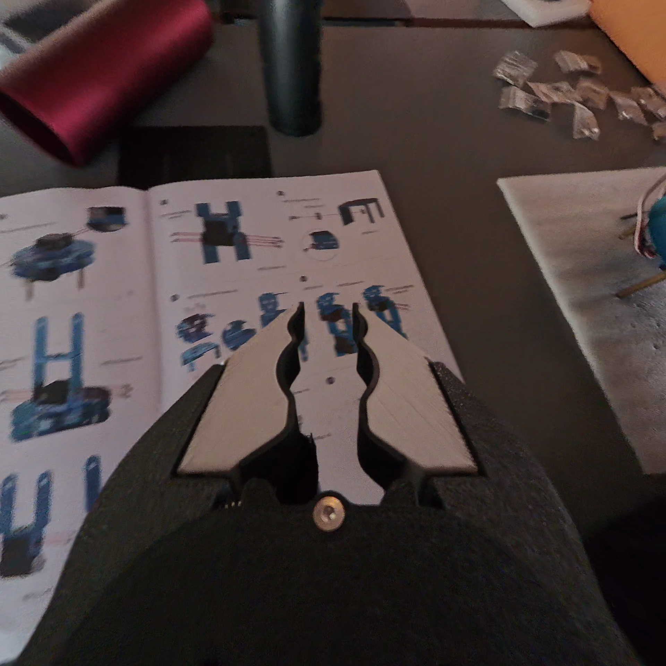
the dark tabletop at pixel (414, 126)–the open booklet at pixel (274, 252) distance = 22.5 cm
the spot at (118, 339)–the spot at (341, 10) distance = 48.9 cm
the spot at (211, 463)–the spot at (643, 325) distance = 35.3 cm
